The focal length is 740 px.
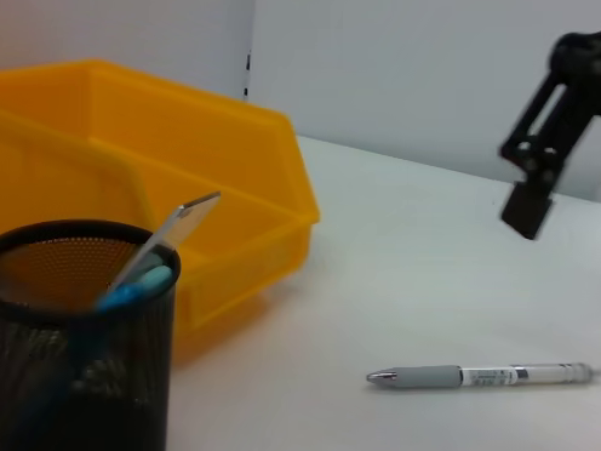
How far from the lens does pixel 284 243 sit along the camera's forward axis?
460 millimetres

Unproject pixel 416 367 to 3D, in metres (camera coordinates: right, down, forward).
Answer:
(0.067, 0.083, 0.428)

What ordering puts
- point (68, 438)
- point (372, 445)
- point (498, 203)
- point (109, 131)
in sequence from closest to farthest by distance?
point (68, 438) → point (372, 445) → point (109, 131) → point (498, 203)

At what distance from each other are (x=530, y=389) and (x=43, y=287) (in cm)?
28.0

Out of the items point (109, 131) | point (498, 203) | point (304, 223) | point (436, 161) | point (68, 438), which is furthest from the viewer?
point (436, 161)

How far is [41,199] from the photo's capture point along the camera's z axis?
0.431m

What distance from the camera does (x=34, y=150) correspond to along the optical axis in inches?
16.47

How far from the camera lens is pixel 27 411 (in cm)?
29.2

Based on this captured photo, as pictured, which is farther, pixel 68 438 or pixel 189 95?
pixel 189 95

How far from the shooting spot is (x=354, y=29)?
79.6 cm

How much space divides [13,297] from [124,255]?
0.051 m

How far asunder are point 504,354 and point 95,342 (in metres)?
0.285

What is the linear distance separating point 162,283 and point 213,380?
0.133 meters

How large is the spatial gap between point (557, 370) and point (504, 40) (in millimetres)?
414

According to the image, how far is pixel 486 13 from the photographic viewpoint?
2.453 feet

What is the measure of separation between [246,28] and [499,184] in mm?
324

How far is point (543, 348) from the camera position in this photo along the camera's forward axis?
1.584 feet

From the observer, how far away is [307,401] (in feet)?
1.324

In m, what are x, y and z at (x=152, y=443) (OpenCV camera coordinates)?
(-0.065, 0.096, 0.325)

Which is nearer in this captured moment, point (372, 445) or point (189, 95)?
point (372, 445)

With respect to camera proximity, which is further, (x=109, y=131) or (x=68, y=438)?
(x=109, y=131)

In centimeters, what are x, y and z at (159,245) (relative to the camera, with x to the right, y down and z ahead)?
(-5.6, 0.8, 29.0)

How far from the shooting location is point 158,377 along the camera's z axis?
31.3cm
